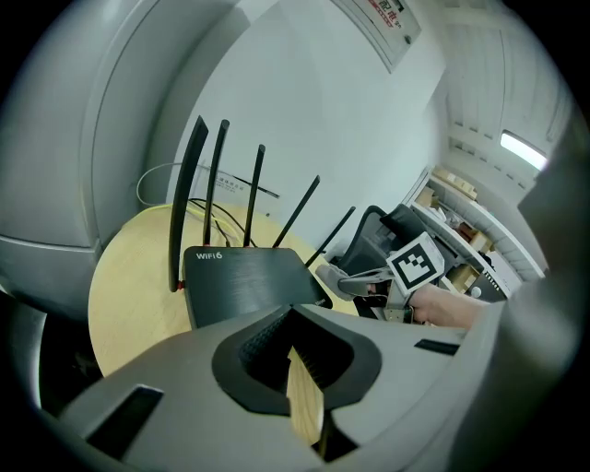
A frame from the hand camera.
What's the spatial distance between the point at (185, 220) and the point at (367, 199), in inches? approx. 37.0 in
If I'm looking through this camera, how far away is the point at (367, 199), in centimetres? approx. 83.1 cm
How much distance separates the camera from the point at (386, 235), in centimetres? approx. 78.1 cm
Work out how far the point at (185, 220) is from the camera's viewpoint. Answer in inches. approx. 10.8 in
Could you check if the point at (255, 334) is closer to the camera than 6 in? yes
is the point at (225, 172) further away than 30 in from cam no
